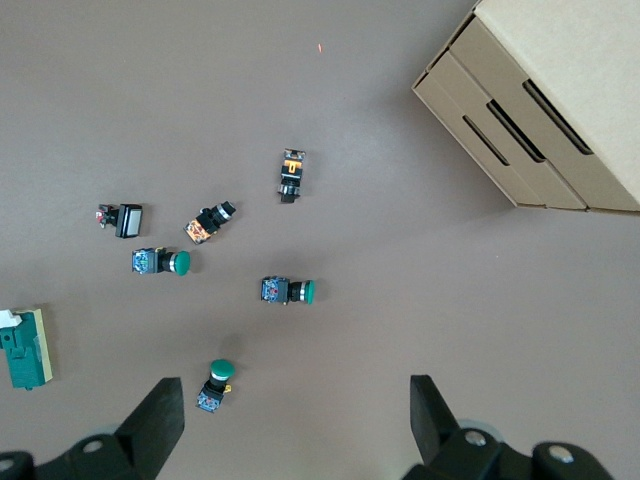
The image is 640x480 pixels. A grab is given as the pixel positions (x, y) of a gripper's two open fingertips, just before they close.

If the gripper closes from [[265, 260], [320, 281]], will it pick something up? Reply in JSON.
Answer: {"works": false, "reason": "slips"}

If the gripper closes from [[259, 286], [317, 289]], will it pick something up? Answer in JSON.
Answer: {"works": true}

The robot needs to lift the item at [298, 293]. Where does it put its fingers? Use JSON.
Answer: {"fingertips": [[287, 305], [289, 270]]}

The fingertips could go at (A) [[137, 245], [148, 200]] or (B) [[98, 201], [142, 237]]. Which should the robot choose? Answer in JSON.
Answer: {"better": "B", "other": "slips"}

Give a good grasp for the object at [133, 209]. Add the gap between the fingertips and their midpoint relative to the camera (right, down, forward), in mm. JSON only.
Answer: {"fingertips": [[116, 197], [125, 243]], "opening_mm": 71, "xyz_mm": [-309, -32, 590]}

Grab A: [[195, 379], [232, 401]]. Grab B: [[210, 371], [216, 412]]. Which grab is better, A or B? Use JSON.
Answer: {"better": "A", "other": "finger_hits_object"}

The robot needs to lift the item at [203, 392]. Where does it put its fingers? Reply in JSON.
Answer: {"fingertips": [[202, 375], [236, 389]]}

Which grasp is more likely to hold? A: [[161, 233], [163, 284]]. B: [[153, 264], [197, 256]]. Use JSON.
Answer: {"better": "A", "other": "finger_hits_object"}

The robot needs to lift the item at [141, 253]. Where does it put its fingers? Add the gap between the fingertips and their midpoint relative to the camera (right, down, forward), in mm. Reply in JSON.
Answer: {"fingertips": [[164, 241], [164, 276]], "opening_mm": 55, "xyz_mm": [-245, 27, 598]}

